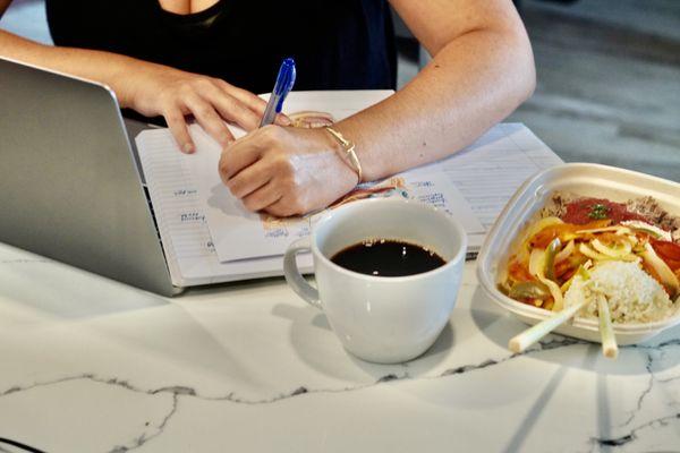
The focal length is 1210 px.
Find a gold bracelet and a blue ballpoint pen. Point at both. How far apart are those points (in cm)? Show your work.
Gold bracelet: pixel (348, 151), depth ≈ 90.5 cm
Blue ballpoint pen: pixel (279, 92), depth ≈ 92.8 cm
Offset in the image plane ≈ 7.1 cm
Depth offset = 92.8 − 90.5 = 2.3 cm
Straight-line distance = √(offset in the image plane² + depth offset²) = √(7.1² + 2.3²) = 7.5 cm
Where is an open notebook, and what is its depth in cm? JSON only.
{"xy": [262, 240], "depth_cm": 83.9}
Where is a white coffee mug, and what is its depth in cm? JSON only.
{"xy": [381, 298], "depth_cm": 70.8}
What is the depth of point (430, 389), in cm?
73.0
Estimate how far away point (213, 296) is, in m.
0.808
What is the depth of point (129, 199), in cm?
76.2
